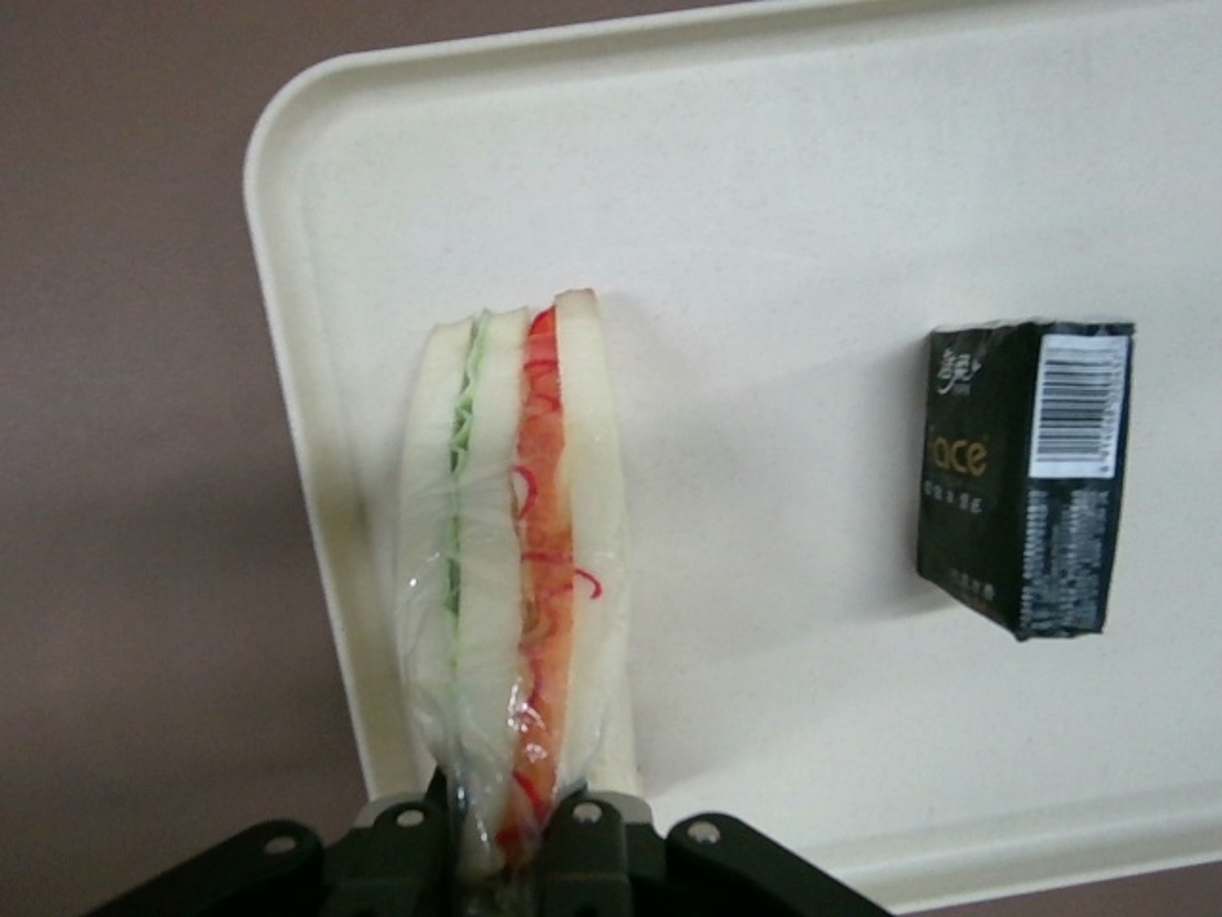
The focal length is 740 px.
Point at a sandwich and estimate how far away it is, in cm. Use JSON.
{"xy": [512, 575], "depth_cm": 14.1}
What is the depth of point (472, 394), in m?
0.166
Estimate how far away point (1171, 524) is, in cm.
23.1
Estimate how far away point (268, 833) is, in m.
0.108
